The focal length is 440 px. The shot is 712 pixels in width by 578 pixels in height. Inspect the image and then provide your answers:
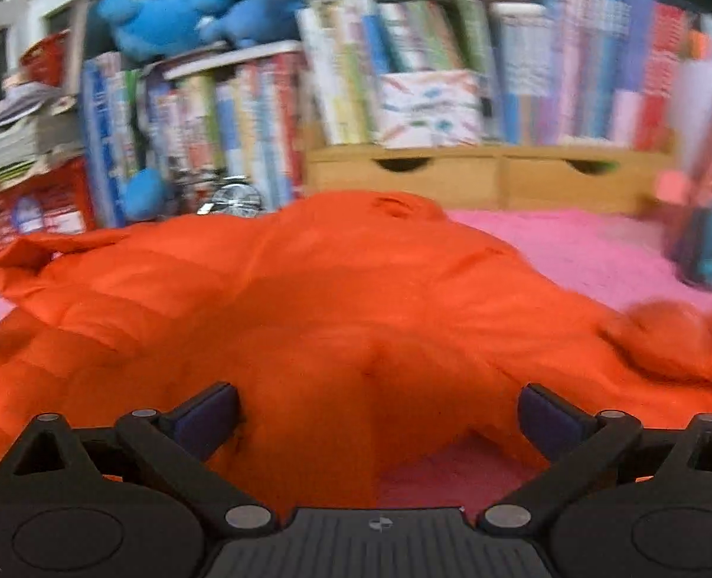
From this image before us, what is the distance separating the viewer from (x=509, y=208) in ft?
1.66

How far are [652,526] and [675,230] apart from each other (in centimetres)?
42.7

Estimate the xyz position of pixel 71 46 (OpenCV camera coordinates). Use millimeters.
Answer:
(-433, -358, 490)

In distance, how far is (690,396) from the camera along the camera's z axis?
167mm

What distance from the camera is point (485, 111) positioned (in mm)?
491

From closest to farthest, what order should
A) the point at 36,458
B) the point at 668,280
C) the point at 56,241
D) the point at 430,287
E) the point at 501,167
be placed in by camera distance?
1. the point at 36,458
2. the point at 430,287
3. the point at 668,280
4. the point at 56,241
5. the point at 501,167

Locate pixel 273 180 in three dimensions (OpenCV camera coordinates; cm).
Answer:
(-11.5, -14.9, 59.3)

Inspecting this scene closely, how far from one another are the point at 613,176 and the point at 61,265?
2.084ft

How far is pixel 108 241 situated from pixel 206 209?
0.19 metres

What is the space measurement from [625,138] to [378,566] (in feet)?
1.94

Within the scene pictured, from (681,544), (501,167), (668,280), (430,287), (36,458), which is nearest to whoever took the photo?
(681,544)

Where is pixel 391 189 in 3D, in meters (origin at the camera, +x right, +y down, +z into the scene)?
(0.042, -0.121, 0.526)

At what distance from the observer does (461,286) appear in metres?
0.27

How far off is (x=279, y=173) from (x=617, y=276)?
43.7 centimetres

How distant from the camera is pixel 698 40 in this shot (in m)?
0.35

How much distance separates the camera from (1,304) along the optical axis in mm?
435

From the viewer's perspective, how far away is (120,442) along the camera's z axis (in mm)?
78

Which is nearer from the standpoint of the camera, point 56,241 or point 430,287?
point 430,287

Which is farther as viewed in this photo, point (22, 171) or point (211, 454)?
point (22, 171)

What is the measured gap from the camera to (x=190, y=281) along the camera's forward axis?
0.34 metres

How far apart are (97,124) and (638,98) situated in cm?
75.3

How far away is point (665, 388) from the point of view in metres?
0.18

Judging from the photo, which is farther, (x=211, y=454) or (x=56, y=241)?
(x=56, y=241)
